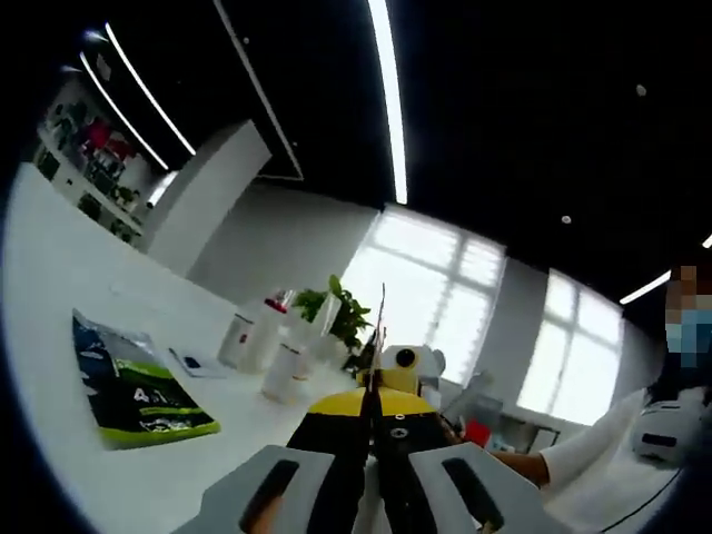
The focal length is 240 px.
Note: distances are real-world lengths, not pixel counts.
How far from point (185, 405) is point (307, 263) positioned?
2.609m

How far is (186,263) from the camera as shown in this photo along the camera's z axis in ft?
6.843

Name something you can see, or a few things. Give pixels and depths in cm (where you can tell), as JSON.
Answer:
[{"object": "white table", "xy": [67, 278]}, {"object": "bottles", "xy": [268, 339], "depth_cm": 38.0}, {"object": "green packet", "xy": [139, 389]}, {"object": "plant", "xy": [343, 314]}]

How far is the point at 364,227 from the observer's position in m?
2.802

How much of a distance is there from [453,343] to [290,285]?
1.870 meters

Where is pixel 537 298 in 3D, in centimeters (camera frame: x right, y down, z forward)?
(195.9, 21.5, 216.1)

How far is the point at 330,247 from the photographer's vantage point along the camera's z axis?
2725mm

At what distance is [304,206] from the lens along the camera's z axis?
303.4 centimetres

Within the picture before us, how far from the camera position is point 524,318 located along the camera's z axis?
211.3cm

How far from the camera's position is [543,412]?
1649mm

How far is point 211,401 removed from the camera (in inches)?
7.02

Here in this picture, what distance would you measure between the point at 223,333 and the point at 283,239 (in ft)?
8.413

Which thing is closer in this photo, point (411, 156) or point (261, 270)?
point (411, 156)

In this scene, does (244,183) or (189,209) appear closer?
(189,209)

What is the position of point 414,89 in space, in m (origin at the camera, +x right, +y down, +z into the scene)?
(0.408, -1.617, 1.482)

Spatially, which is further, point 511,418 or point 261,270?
point 261,270

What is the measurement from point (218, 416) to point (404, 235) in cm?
271.9

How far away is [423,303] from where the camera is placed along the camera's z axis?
2411 millimetres
